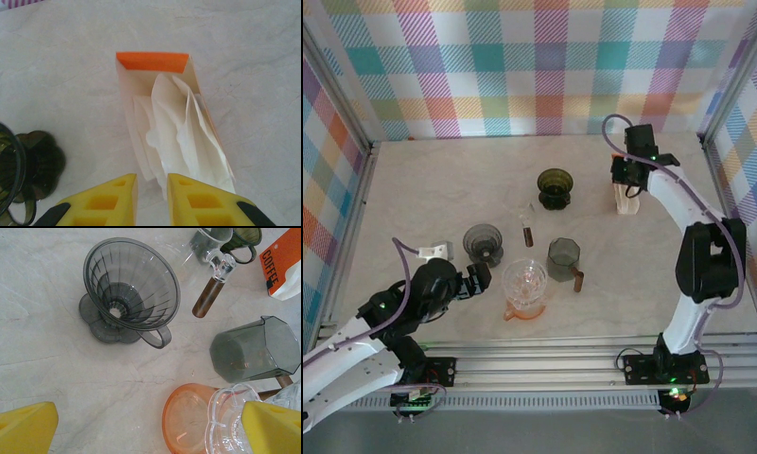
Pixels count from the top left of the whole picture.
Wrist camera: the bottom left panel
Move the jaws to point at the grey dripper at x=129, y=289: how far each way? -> left by 24 mm, up by 28 mm
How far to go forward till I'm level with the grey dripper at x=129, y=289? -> 178 mm
